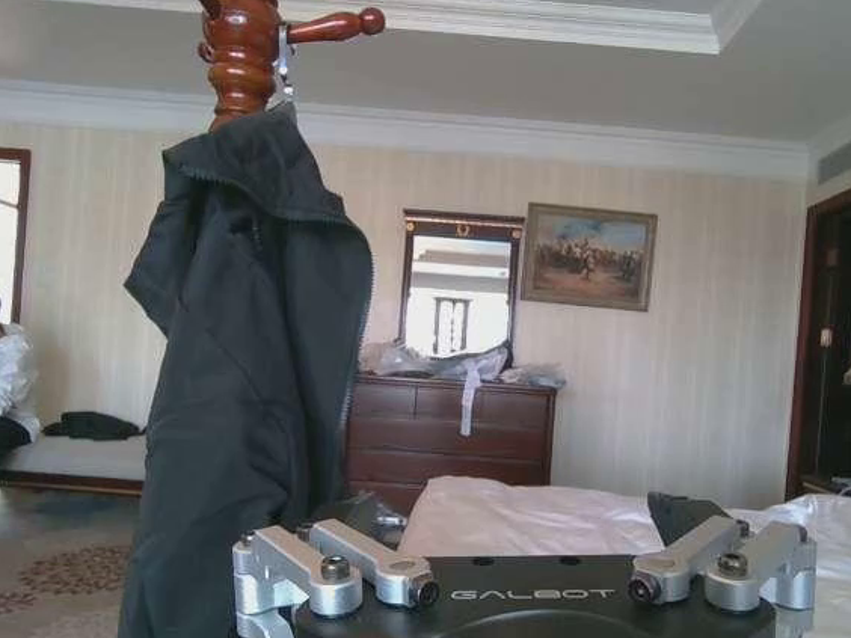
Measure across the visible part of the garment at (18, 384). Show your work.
Physical size ~ 49.2 cm
Opposite edges: (18, 326), (18, 423)
Size in the image = 423 - 326 = 97 px
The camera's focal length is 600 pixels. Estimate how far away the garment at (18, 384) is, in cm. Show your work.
Distance = focal length * physical size / size in the image = 600 * 49.2 / 97 = 304.3 cm
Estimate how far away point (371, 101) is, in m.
3.595
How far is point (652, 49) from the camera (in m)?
2.778
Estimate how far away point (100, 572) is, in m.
2.473
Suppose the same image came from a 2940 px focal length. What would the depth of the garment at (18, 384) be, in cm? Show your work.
Distance = focal length * physical size / size in the image = 2940 * 49.2 / 97 = 1491.2 cm
